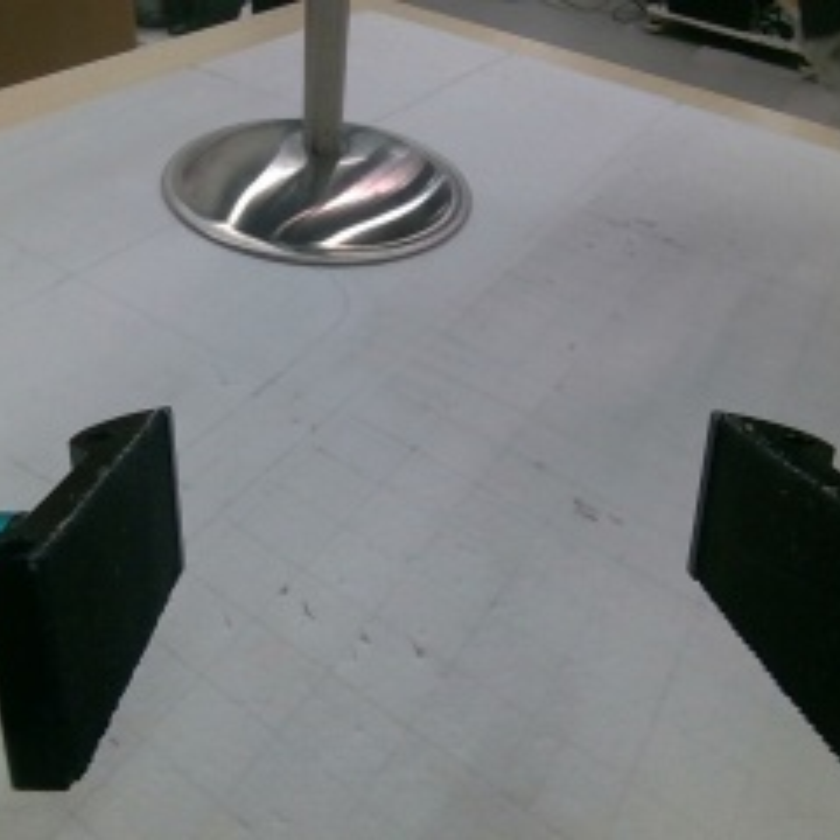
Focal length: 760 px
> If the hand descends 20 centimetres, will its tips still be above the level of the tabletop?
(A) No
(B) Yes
(A)
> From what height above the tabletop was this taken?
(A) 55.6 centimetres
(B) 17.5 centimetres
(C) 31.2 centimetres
(B)
